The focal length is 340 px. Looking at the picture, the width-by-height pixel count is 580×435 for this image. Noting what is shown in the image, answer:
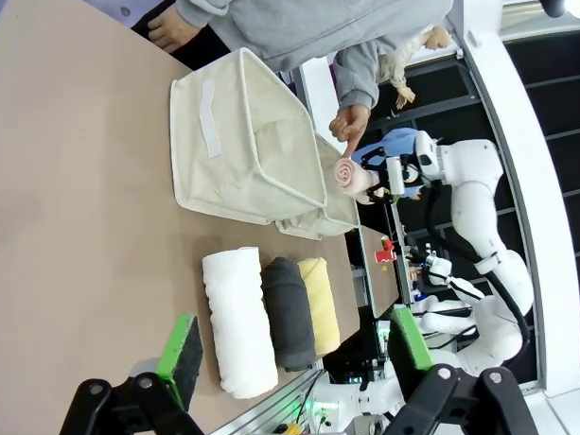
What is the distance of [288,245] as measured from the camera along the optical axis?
0.776 meters

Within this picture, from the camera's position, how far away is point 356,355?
6.319ft

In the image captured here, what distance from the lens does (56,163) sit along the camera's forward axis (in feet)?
0.971

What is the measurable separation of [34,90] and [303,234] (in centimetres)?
67.8

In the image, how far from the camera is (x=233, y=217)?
0.582 m

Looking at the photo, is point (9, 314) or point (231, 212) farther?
point (231, 212)

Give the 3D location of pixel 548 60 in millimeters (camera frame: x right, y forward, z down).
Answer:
(3596, 3431, -2222)

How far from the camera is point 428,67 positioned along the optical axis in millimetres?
4247

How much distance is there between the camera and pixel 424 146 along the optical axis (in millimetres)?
656

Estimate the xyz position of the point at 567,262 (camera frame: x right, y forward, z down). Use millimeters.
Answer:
(3380, 3175, 526)

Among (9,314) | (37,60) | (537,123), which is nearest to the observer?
(9,314)

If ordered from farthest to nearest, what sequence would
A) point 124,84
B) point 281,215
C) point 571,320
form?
point 571,320
point 281,215
point 124,84

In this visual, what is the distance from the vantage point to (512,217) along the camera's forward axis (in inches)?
151.54

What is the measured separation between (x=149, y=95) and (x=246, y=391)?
1.458 ft

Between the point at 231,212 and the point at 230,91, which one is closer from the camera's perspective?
the point at 230,91

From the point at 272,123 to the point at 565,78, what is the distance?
16.197 feet

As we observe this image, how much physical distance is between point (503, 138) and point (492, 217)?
155.84 inches

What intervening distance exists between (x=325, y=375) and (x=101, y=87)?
3.642 ft

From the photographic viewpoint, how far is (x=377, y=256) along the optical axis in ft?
7.867

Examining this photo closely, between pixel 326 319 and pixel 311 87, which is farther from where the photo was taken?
pixel 311 87

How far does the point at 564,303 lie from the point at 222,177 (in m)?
4.470

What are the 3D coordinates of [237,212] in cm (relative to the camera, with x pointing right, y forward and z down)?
(-8.9, 57.0, -0.9)

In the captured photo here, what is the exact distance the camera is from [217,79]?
0.469 metres
